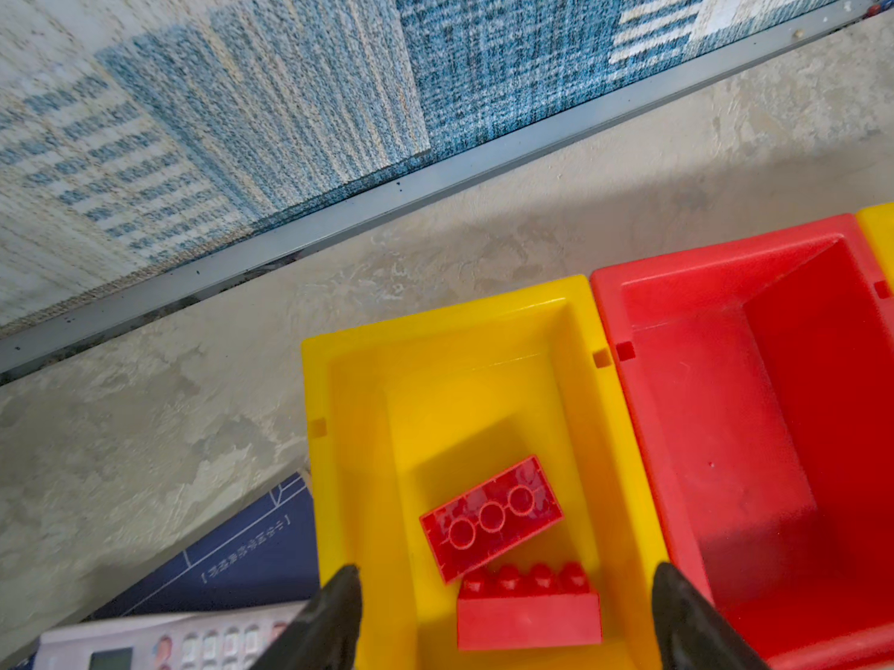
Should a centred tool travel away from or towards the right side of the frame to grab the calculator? Away from.
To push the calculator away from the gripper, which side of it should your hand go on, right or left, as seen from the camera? Right.
